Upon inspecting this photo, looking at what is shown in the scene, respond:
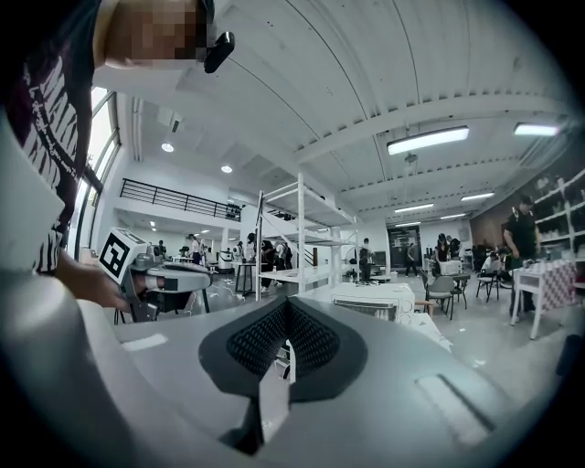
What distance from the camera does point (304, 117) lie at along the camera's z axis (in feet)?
4.88

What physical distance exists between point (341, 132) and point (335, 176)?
1.32 metres

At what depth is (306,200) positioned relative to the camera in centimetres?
153.0

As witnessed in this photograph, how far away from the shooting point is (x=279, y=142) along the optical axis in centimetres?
189.7

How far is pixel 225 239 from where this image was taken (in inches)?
251.64

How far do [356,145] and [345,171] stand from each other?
77.2cm

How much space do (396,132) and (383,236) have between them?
438.9cm

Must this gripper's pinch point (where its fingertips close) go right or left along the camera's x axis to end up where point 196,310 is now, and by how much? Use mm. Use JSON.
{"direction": "left", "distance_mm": 1489}

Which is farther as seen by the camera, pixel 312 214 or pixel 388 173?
pixel 388 173

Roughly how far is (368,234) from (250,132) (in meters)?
5.49

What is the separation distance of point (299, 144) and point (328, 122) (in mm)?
600

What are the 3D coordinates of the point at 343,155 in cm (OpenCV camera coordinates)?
(92.2, -132.2, 220.0)

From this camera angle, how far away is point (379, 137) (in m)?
1.66

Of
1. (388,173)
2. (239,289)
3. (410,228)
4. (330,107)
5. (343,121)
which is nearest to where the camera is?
(330,107)

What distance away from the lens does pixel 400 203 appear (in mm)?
4069

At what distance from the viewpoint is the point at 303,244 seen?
3.758 feet

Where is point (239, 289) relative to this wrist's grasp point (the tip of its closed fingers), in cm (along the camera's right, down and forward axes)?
(-132.5, 148.3, 318.1)

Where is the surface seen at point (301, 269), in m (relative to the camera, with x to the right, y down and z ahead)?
(0.080, 0.321, 1.102)

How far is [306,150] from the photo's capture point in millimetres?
2001

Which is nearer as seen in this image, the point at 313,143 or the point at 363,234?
the point at 313,143

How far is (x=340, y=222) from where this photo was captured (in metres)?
2.58

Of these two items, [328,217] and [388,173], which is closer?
[328,217]

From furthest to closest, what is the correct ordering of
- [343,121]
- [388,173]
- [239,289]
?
[239,289]
[388,173]
[343,121]

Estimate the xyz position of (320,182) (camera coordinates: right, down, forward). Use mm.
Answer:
(604, -998, 2763)

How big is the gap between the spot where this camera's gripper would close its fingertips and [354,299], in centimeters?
65.1

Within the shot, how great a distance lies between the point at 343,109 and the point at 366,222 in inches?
191.95

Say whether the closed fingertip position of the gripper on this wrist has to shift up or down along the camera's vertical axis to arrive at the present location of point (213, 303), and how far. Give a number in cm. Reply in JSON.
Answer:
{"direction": "down", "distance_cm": 131.5}
